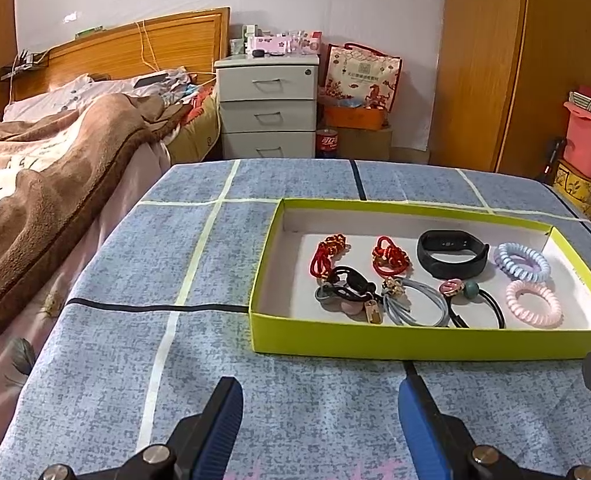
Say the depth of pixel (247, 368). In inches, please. 8.0 inches from the camera.
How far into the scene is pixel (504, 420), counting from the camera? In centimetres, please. Close to 16.6 centimetres.
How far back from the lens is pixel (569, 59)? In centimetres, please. Pixel (569, 59) sits about 80.6 centimetres away.
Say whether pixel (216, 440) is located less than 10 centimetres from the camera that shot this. Yes
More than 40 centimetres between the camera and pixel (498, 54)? Yes
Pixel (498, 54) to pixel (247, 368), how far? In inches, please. Just about 49.5 inches.
